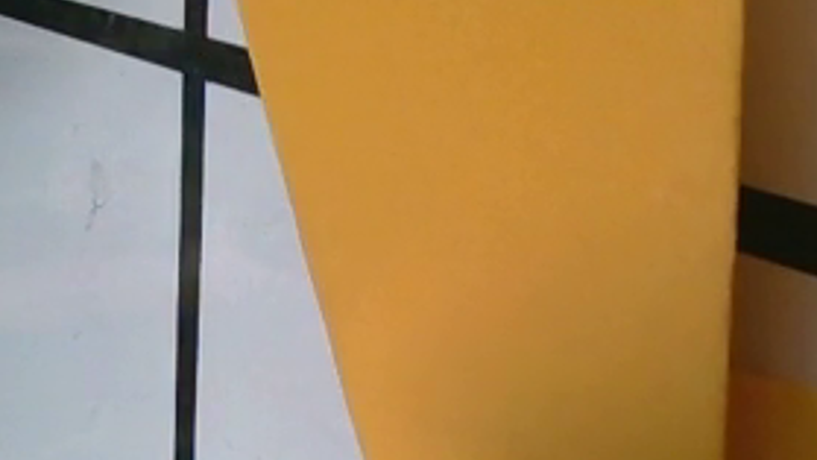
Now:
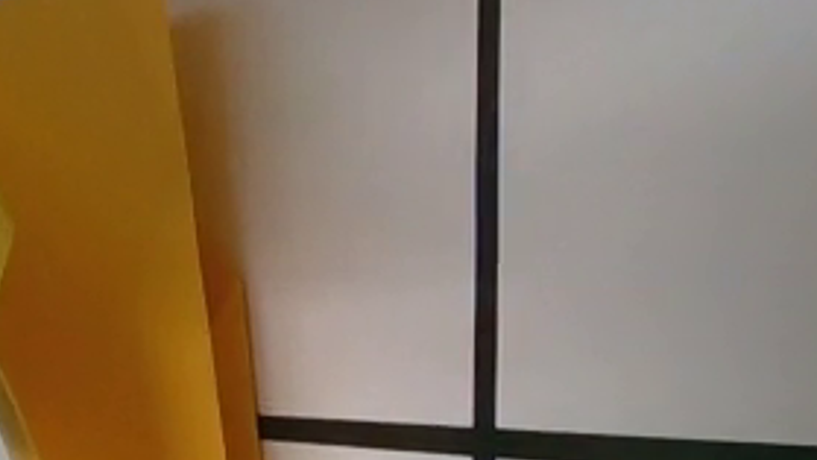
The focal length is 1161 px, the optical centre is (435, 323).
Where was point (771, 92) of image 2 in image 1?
out of view
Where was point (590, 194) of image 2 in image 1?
out of view
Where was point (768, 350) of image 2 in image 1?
out of view
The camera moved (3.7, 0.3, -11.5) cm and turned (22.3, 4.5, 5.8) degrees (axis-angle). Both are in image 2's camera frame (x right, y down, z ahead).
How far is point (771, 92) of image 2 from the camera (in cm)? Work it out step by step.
In image 1: out of view, so can't triangulate
Depth by eye ≈ 13.2 cm
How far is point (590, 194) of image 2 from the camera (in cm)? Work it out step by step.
In image 1: out of view, so can't triangulate
Depth by eye ≈ 14.8 cm
